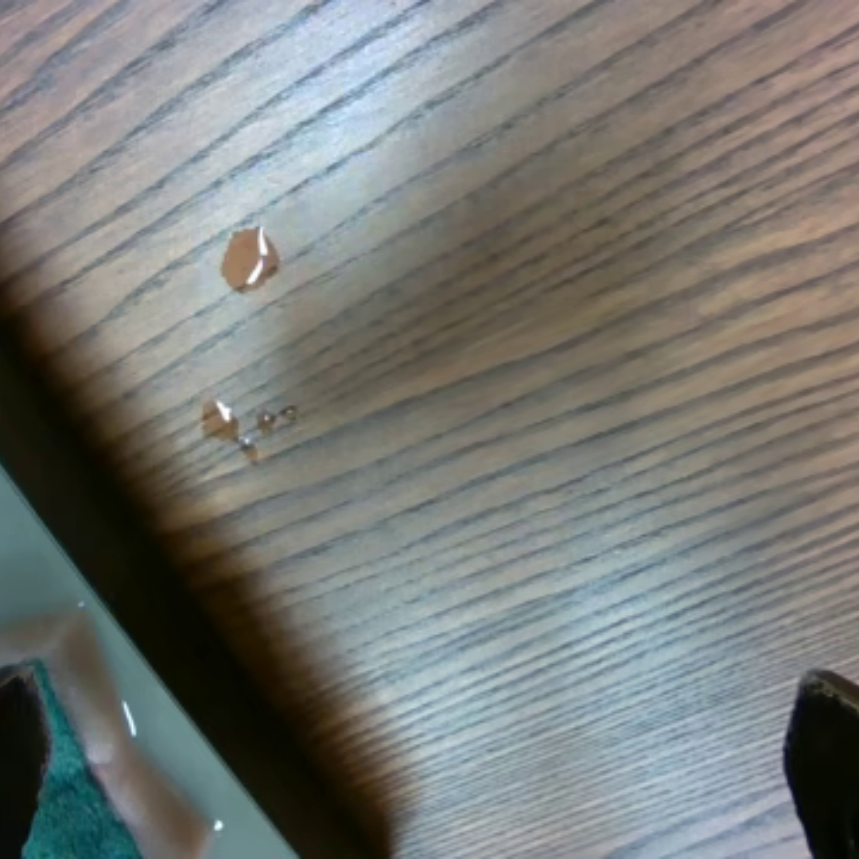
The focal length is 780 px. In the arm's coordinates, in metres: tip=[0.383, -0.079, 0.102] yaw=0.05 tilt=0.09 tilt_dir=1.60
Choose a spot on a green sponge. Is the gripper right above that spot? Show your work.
Green sponge: pixel (68, 798)
Spot straight below the gripper: (414, 423)
Error right in the image ≈ -0.094 m
Error up in the image ≈ -0.104 m
Image right, in the arm's axes = (cos(yaw), sin(yaw)) = (cos(0.05), sin(0.05)) = (0.999, 0.050)
Image up, in the arm's axes = (-sin(yaw), cos(yaw)) = (-0.050, 0.999)
Move = error right · image right + error up · image up = -0.094 · (0.999, 0.050) + (-0.104) · (-0.050, 0.999) = (-0.089, -0.109) m
Target = tip + move = (0.383, -0.079) + (-0.089, -0.109) = (0.294, -0.188) m
Length of the move = √((-0.089)² + (-0.109)²) = 0.141 m
Lined up (within 0.02 m)? 0.141 ≥ 0.02, so no
